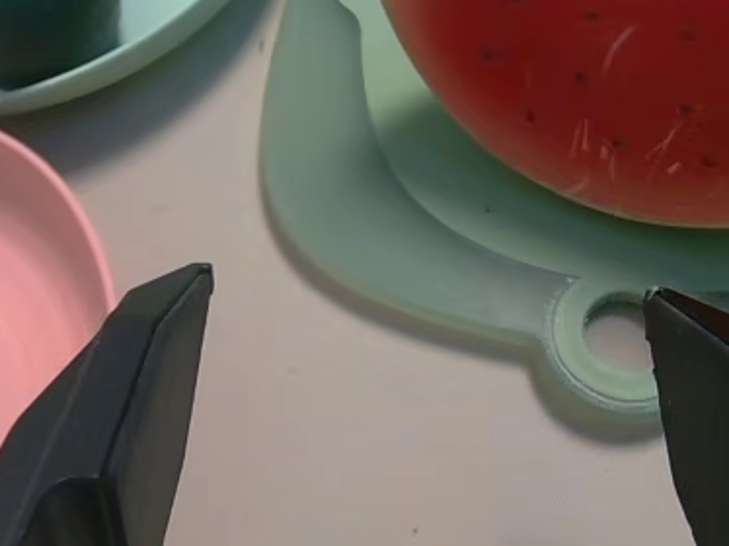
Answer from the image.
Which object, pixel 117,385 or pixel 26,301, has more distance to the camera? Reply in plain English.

Checking pixel 117,385 against pixel 26,301, the farther from the camera turns out to be pixel 26,301.

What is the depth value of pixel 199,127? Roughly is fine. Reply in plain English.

The z-distance from the camera to pixel 199,127 is 23cm.

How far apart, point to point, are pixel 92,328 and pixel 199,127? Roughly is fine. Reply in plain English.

Between pixel 92,328 and pixel 199,127, the distance is 7cm.

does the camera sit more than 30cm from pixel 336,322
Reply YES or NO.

NO

